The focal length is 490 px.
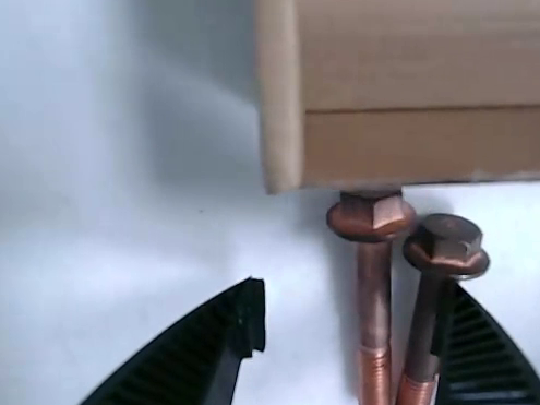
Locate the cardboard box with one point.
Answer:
(452, 71)

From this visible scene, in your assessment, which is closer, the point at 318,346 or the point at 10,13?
the point at 10,13

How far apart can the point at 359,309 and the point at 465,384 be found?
0.043 meters

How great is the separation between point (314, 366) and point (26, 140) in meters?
0.096

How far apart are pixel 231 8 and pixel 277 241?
56mm

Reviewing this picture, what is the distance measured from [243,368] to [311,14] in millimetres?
96

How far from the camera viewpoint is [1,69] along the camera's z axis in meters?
0.113

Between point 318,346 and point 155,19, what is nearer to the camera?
point 155,19

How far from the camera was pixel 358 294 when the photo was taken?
0.128 metres

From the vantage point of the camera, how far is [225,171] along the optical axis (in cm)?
12.0

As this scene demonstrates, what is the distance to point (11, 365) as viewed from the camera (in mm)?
144

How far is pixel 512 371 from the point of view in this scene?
0.090m

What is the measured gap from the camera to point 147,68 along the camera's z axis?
0.112 m

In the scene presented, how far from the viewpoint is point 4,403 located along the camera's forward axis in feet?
0.491

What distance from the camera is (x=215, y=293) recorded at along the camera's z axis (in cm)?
13.3

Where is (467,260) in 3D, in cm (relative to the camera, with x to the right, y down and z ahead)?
(4.5, 1.3, 11.1)

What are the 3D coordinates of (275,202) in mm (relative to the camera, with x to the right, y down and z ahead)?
(1, 0, 123)
